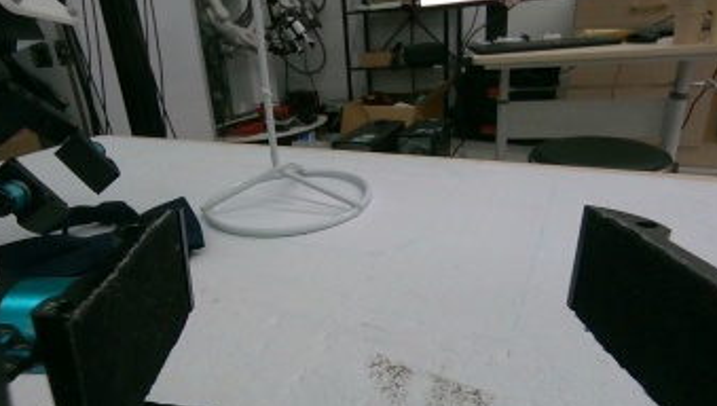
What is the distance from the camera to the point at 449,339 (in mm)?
207

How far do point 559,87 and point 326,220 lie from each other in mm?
2198

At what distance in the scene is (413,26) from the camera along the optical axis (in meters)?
3.169

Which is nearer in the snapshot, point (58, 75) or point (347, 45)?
point (58, 75)

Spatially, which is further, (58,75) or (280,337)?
(58,75)

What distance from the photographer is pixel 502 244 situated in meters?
0.288

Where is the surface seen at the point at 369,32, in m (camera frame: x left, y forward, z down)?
(-0.069, 3.253, -1.193)

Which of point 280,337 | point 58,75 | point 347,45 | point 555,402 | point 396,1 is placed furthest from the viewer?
point 347,45

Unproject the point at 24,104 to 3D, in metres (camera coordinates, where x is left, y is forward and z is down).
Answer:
(0.206, 0.272, -0.061)

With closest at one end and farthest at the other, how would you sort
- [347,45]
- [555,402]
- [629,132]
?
[555,402]
[629,132]
[347,45]

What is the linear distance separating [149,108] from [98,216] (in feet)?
3.828

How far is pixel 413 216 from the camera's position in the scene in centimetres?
33.5

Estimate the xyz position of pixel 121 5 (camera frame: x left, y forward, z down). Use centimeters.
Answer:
(66.2, 125.2, -55.3)

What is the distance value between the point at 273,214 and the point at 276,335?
0.152m

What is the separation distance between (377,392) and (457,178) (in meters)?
0.257

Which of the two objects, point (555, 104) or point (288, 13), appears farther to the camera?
point (288, 13)

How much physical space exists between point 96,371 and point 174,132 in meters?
2.483

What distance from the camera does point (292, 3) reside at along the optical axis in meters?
2.998

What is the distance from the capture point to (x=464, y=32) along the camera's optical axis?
3.087 m

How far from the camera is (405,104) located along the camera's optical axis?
2.686 meters

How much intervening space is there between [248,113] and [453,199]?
294.5 cm

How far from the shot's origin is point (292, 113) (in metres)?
3.112

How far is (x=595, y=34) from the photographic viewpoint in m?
1.523
